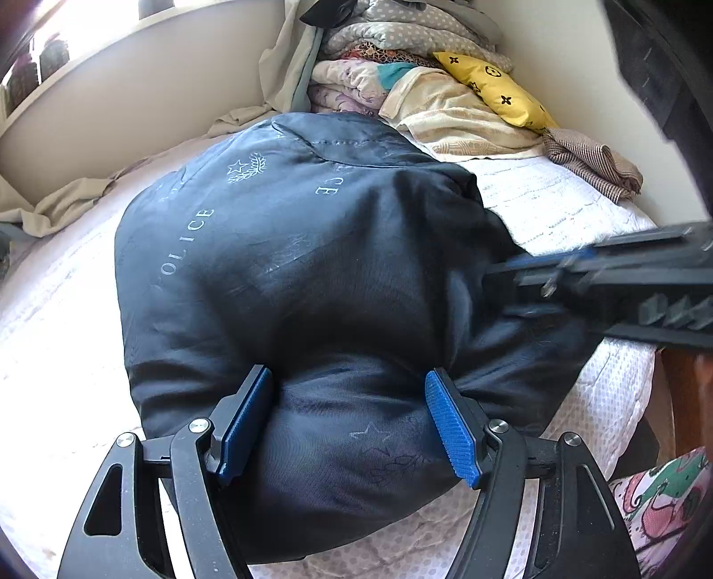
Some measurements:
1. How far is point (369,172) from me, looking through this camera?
about 13.7 centimeters
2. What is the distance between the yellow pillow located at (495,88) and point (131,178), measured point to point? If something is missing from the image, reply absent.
about 98.8 centimeters
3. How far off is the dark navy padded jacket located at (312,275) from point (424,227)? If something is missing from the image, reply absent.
about 5.8 centimeters
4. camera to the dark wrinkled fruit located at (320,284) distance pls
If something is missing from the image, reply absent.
absent
